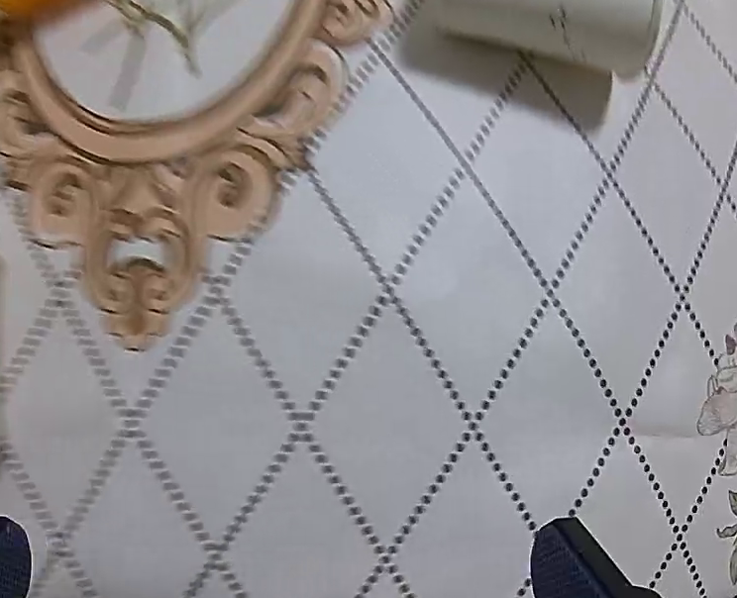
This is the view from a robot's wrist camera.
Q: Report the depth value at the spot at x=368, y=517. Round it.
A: Around 9 inches.
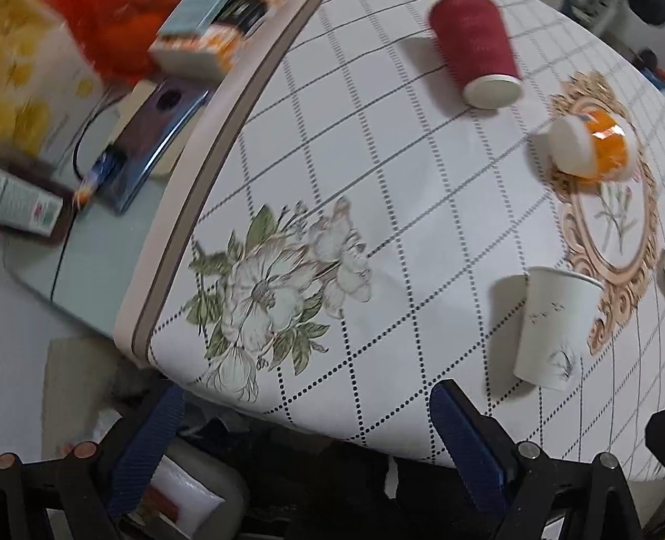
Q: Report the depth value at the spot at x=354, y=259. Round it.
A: Around 10 inches.
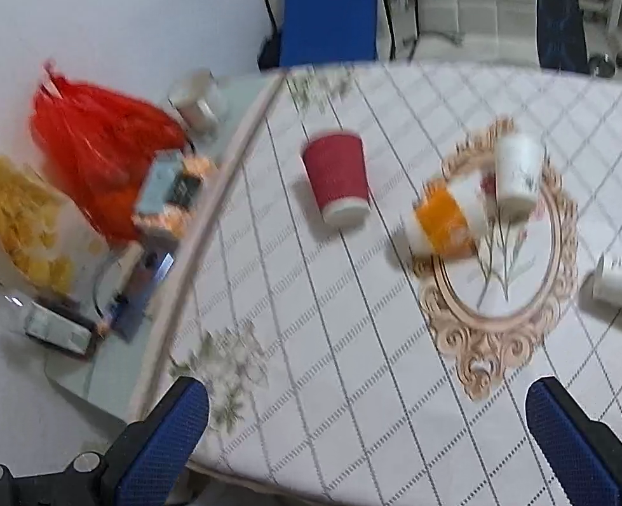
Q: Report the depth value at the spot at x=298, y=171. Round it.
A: Around 23 inches.
